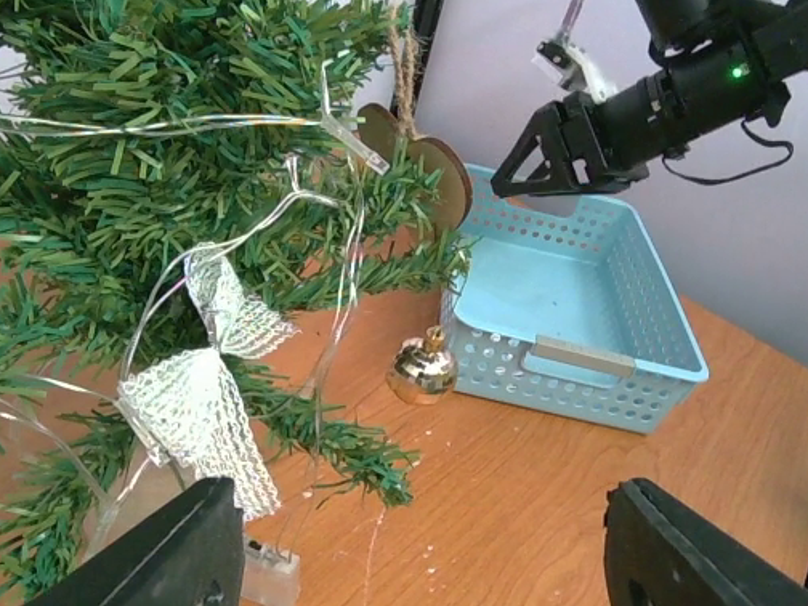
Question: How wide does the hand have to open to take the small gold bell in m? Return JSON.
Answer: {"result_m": 0.037}

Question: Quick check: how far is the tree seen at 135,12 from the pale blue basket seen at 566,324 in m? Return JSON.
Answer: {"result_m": 0.545}

